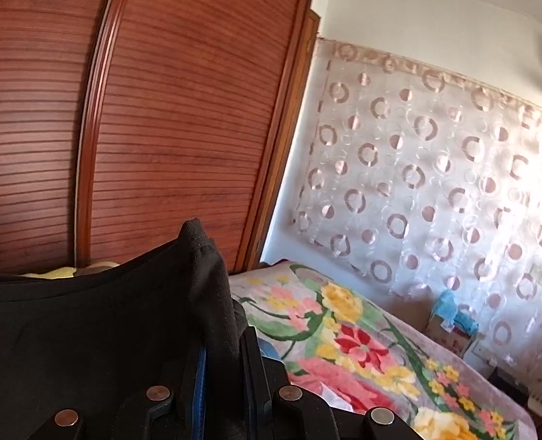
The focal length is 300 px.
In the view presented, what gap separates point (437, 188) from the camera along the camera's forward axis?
5.304 feet

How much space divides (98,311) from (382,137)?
189.0 centimetres

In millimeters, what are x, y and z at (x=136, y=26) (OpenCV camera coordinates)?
(-315, -518, 644)

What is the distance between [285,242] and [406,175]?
974 millimetres

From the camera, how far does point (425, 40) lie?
1572mm

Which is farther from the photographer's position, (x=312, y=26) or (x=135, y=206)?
(x=312, y=26)

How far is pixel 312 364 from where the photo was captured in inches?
29.75

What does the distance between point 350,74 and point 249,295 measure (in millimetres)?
1629

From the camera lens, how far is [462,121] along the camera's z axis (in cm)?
149.3

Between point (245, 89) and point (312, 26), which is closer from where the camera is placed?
point (245, 89)

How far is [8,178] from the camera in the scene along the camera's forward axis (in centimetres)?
53.4

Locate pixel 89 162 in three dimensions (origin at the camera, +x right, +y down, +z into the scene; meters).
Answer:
(-0.451, -0.162, 0.694)

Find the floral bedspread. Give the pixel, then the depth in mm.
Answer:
(395, 366), 865 mm

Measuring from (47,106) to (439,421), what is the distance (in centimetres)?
133.0

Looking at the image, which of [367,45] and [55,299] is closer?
[55,299]

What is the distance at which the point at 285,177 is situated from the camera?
2.228m

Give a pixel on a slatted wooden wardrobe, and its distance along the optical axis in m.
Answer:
[31, 123], 0.540 m

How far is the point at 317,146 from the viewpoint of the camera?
80.90 inches

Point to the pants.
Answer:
[55,356]

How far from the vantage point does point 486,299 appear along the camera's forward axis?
1.429m
